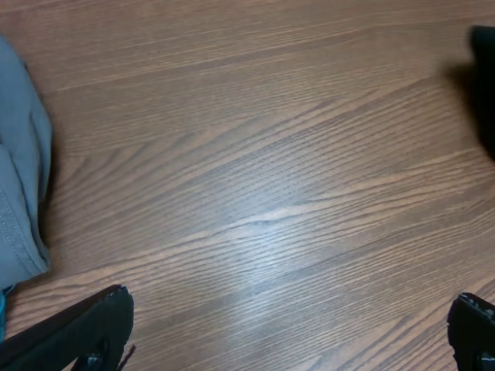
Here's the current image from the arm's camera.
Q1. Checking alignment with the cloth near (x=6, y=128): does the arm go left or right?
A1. Left.

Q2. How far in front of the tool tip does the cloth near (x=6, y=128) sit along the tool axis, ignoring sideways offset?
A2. Still 0.215 metres.

